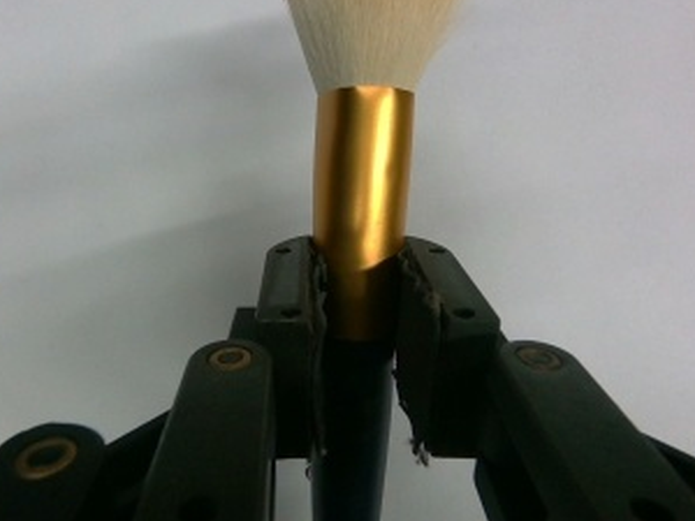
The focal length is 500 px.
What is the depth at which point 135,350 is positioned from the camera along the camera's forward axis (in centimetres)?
14.6

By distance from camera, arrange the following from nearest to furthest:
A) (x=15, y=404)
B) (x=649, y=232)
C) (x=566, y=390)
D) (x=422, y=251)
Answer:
(x=566, y=390)
(x=422, y=251)
(x=15, y=404)
(x=649, y=232)

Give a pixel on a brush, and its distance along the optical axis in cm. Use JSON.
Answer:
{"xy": [364, 195], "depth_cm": 8.1}

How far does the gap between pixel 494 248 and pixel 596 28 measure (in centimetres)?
8.4

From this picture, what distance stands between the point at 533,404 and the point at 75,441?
5.7 cm

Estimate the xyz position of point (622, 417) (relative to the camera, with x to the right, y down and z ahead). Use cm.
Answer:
(3.3, 1.9, 6.3)

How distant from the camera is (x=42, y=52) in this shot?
0.157m

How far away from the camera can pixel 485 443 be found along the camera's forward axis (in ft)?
0.254

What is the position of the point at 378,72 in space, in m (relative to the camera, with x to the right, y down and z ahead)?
(0.004, -0.028, 0.075)

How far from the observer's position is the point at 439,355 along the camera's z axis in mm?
74

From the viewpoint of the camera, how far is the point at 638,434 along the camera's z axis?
60 millimetres

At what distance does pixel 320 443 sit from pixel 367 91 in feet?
0.181

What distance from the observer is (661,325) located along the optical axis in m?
0.161

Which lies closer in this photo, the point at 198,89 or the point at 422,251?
the point at 422,251

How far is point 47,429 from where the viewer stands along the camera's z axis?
0.060 m

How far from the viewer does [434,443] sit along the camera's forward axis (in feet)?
0.261

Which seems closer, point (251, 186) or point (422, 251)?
point (422, 251)
